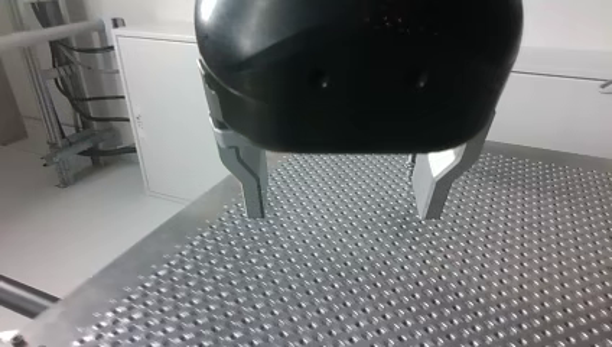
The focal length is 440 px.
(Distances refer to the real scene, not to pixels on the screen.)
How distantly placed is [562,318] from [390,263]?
17.1 cm

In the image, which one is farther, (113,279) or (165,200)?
(165,200)

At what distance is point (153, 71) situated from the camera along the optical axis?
1599 millimetres

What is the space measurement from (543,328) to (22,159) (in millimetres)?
2550

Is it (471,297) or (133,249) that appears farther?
(133,249)

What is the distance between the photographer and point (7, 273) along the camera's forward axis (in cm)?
149.2

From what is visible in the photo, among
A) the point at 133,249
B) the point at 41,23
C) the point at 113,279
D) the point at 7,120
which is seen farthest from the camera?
the point at 7,120

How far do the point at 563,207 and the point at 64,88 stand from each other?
2072mm

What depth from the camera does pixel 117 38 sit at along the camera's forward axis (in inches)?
62.91

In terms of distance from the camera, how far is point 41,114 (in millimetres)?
1977

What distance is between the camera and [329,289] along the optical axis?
453mm

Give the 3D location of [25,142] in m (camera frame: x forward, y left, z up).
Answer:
(2.479, 1.610, 0.252)

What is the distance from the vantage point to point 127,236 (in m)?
1.672

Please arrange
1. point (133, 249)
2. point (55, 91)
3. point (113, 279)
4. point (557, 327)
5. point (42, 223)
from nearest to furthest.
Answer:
point (557, 327) < point (113, 279) < point (133, 249) < point (42, 223) < point (55, 91)

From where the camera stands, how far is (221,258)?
1.639 feet

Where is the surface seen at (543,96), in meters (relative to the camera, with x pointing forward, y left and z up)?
(1.141, -0.602, 0.236)

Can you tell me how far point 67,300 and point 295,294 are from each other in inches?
8.89

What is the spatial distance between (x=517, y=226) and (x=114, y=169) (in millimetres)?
2023

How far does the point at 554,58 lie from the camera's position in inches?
47.20

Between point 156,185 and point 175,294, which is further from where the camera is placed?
point 156,185

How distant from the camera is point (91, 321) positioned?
16.26 inches

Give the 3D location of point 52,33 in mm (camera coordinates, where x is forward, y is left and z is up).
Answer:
(1729, 1016, 602)

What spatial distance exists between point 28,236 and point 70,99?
26.70 inches
